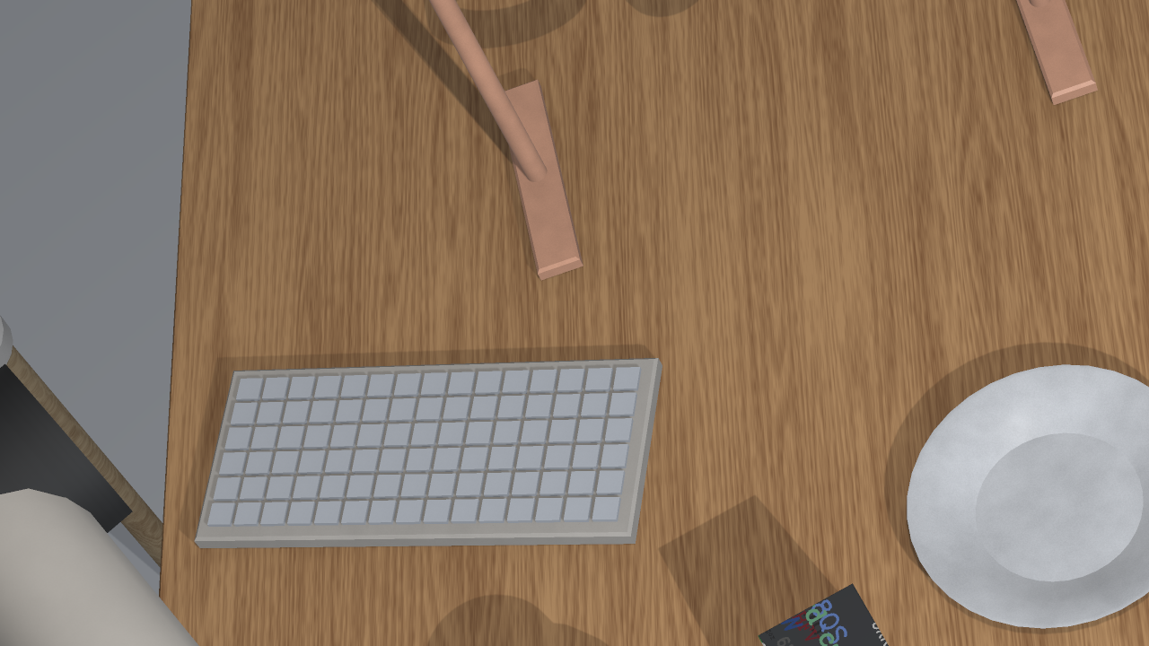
What's the camera depth reading for the keyboard at pixel (433, 455) in m? Reply in plain English.
Its depth is about 2.10 m.
how far away is the plate at pixel (1039, 497) from the camera in this shot
[m] Reply in plain English.
It's roughly 1.96 m from the lens.
Estimate depth: the surface at (558, 366). [m] Reply in plain English.
Approximately 2.11 m.
Camera-to-surface at (360, 453) range in m? Reply in plain English.
About 2.12 m.
Please report the distance between the lens and the surface at (957, 537). [m] Reply in plain English.
Depth: 1.96 m.
Distance of the surface at (296, 436) from the lens in m? Reply in plain English.
Somewhere near 2.14 m.
